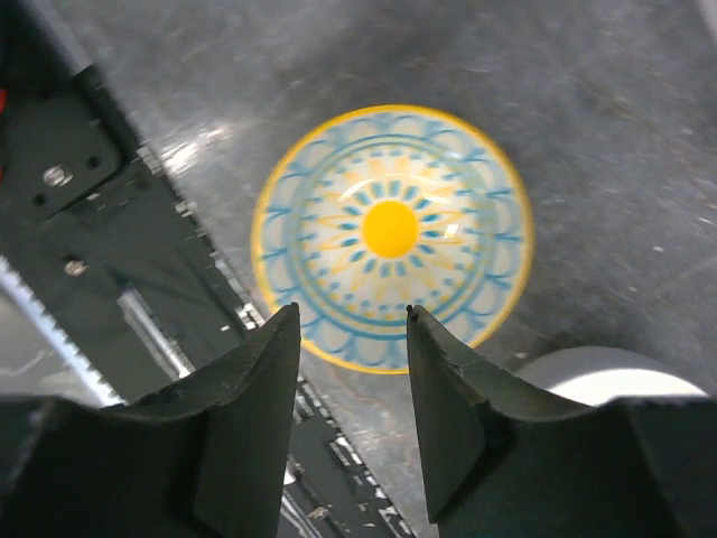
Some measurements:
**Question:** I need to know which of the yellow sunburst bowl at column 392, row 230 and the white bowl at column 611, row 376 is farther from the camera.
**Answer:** the yellow sunburst bowl

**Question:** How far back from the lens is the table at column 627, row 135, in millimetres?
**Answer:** 226 mm

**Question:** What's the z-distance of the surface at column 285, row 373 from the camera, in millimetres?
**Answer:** 109 mm

